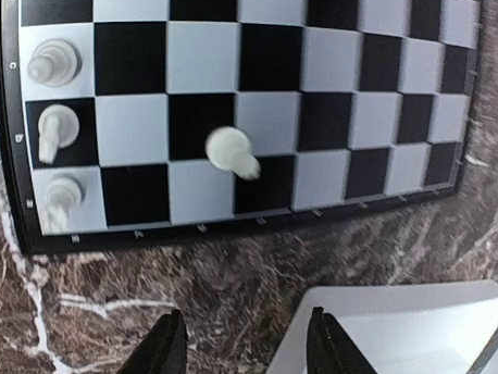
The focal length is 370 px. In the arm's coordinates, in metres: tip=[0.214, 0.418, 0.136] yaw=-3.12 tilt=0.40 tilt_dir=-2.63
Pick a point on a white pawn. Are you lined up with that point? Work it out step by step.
White pawn: at (227, 147)
Where the gripper would land: (182, 205)
Offset right in the image: about 0.024 m
Offset up in the image: about 0.026 m
Image right, in the arm's axes = (cos(yaw), sin(yaw)) = (cos(-3.12), sin(-3.12)) = (-1.000, -0.022)
Image up, in the arm's axes = (-sin(yaw), cos(yaw)) = (0.022, -1.000)
Move = offset right * image right + offset up * image up = 0.024 * (-1.000, -0.022) + 0.026 * (0.022, -1.000) = (-0.023, -0.027) m
Target = tip + move = (0.214, 0.418) + (-0.023, -0.027) = (0.191, 0.391) m
Distance to move = sqrt((-0.023)^2 + (-0.027)^2) = 0.035 m
Lined up (within 0.02 m)? 0.035 >= 0.02, so no
